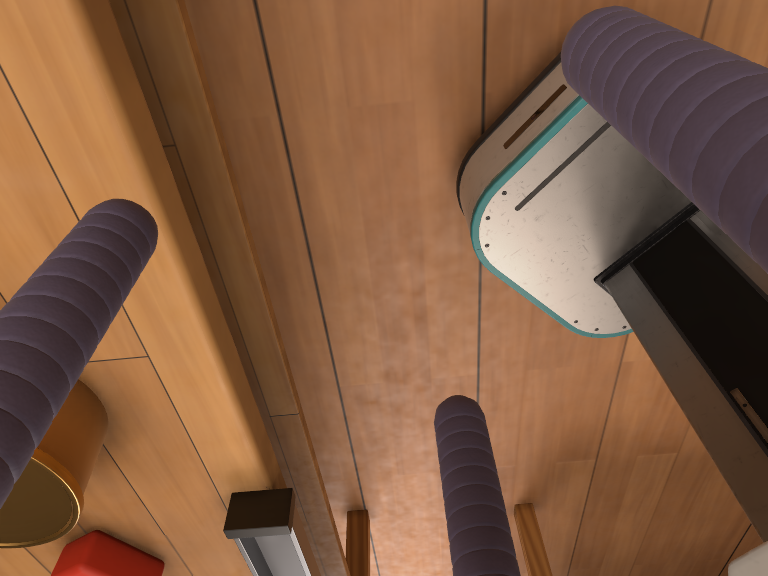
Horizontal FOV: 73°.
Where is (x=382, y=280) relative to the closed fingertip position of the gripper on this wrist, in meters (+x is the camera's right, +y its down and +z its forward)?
(-0.005, -0.009, 1.189)

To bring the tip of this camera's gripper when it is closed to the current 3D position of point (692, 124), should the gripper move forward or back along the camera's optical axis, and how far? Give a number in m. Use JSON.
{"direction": "back", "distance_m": 0.078}

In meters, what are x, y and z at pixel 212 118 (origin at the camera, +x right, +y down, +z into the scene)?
(-0.227, -0.224, 0.686)

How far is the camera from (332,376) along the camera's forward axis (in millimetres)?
1535

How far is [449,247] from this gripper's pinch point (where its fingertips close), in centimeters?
115.0

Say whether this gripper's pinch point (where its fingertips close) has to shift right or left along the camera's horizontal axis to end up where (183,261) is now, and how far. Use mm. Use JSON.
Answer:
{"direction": "left", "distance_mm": 159}

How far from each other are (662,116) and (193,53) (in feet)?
2.245

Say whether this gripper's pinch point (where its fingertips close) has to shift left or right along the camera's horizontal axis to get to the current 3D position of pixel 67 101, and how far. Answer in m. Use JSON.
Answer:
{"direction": "left", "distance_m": 0.200}

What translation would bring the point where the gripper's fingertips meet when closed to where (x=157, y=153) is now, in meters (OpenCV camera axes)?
(-0.167, -0.088, 0.238)

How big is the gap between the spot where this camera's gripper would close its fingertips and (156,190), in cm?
29.1

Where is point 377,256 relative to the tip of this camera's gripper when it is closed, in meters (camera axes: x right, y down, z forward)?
(-0.018, -0.068, 1.145)

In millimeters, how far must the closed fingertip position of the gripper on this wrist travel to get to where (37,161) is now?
322

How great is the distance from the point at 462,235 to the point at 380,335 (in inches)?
14.82

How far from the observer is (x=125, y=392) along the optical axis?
485mm

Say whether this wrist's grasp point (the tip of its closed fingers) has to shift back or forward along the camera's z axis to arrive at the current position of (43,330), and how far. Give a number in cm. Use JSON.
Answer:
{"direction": "back", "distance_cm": 5.3}

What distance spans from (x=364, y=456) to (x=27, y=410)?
1782 mm

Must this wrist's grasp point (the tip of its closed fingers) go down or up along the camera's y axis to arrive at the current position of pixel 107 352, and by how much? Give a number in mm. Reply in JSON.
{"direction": "down", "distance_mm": 67}

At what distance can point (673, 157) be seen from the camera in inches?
2.61

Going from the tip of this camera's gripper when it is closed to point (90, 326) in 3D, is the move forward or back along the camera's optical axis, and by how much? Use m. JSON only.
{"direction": "back", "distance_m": 0.044}

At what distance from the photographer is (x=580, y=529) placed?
210.2 cm
